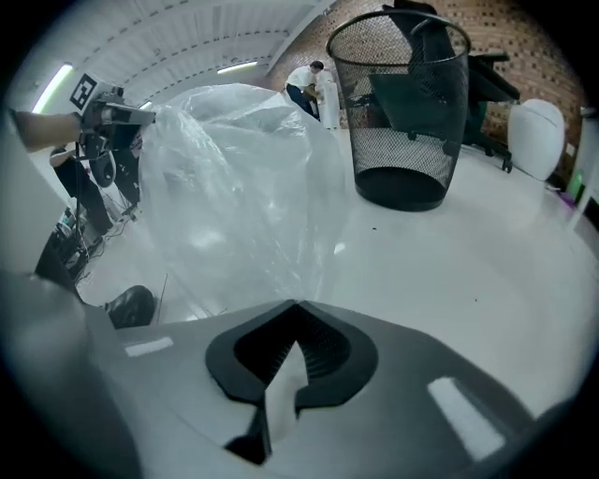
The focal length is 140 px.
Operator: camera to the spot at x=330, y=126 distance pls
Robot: approximately 212 cm
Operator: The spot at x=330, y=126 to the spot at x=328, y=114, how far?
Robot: approximately 22 cm
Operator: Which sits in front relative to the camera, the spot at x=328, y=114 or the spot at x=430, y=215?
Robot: the spot at x=430, y=215
